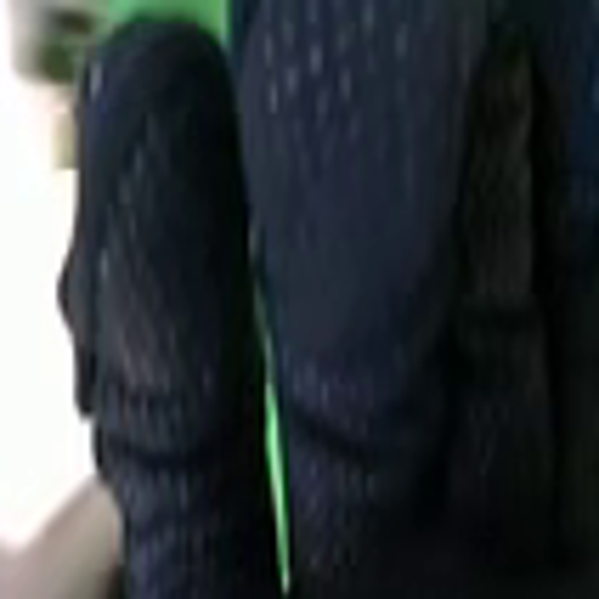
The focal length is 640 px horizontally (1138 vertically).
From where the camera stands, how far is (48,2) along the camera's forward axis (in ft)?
9.29

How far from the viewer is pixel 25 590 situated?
132.49 inches

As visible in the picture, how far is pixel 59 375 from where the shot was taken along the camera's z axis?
10.220ft

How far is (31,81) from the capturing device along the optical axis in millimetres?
2883
